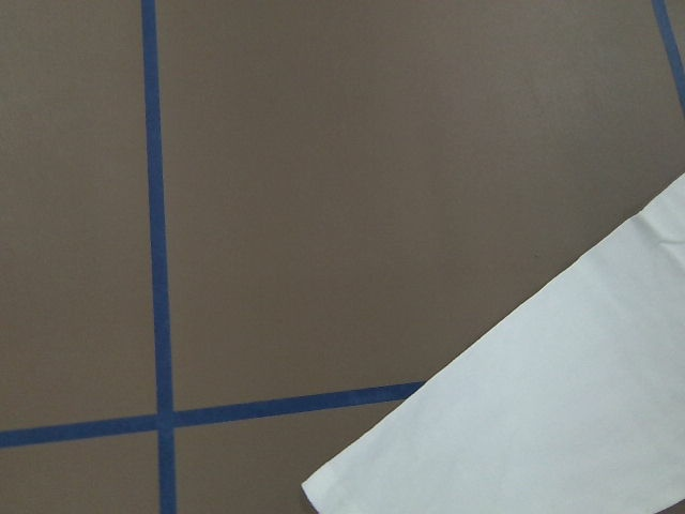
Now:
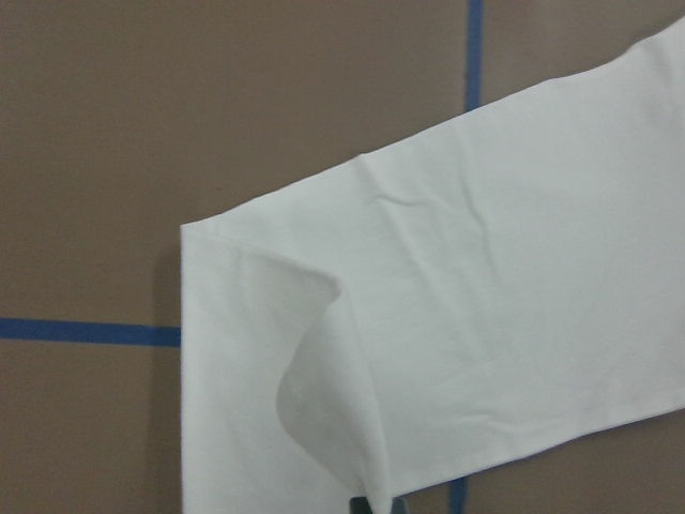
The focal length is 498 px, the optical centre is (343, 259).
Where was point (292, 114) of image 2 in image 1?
[577, 189]
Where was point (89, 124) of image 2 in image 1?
[438, 230]
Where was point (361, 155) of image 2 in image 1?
[637, 214]
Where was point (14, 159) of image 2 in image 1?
[396, 267]
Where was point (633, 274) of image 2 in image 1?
out of view
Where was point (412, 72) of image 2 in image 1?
[655, 135]
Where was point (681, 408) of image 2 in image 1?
out of view
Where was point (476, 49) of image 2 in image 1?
out of view
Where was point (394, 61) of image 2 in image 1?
[639, 129]
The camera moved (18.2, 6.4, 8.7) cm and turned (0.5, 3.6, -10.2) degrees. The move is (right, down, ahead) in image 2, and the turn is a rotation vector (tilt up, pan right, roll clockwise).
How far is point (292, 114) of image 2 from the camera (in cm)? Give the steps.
Same point in image 1: (577, 189)
Lens distortion: small
Corrected for the turn = (577, 189) rotated by (-0.5, -3.6, 10.2) degrees = (548, 234)
Disparity in x = 548 - 292 = 256 px
Pixels from centre = 548 - 343 = 205 px
Depth = (focal length × move right - pixels from centre × move ahead) / disparity = (498 × 18.2 - 205 × 8.7) / 256 = (9063.6 - 1783.5) / 256 = 7280.1 / 256 = 28.4 cm
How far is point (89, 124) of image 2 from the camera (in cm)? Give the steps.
Same point in image 1: (438, 230)
Lens distortion: small
Corrected for the turn = (438, 230) rotated by (-0.5, -3.6, 10.2) degrees = (409, 249)
Disparity in x = 409 - 89 = 320 px
Pixels from centre = 409 - 343 = 66 px
Depth = (focal length × move right - pixels from centre × move ahead) / disparity = (498 × 18.2 - 66 × 8.7) / 320 = (9063.6 - 574.2) / 320 = 8489.4 / 320 = 26.5 cm
